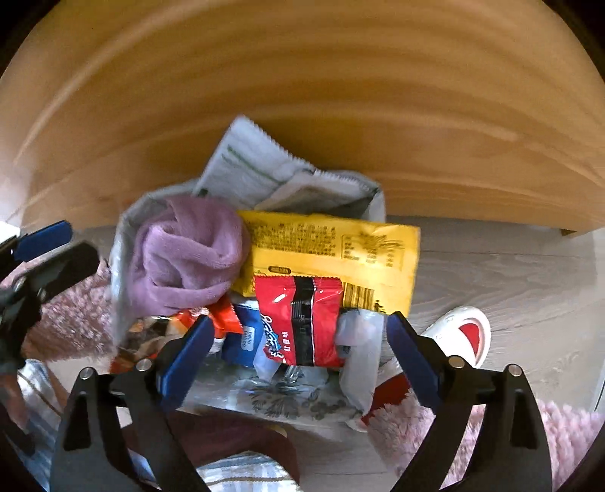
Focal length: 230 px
Estimate depth: pixel (462,144). I need it in metres. Just the number.
0.131
What's the range from the camera to pixel (264,80)? I need it in metres. Just the number.
0.098
From where the camera stands, is pixel (247,54) or pixel (376,341) closer?
pixel (247,54)
Distance of pixel (348,109) from the lens? I need it in metres. Just the number.
0.119
In terms of distance to the camera, which is greater: pixel (494,187) or pixel (430,92)?
pixel (494,187)
